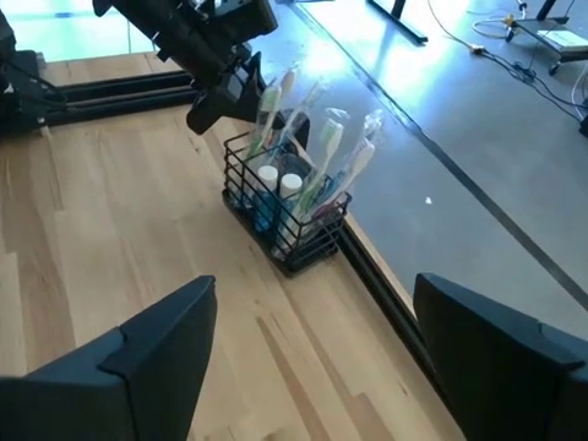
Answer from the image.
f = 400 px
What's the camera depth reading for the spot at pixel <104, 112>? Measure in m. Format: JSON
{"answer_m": 0.61}
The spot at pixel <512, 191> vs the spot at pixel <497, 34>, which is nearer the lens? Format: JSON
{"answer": "spot at pixel <512, 191>"}
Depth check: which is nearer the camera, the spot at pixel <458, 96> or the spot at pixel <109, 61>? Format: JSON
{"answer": "spot at pixel <109, 61>"}
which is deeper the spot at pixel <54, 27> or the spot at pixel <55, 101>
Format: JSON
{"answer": "spot at pixel <54, 27>"}
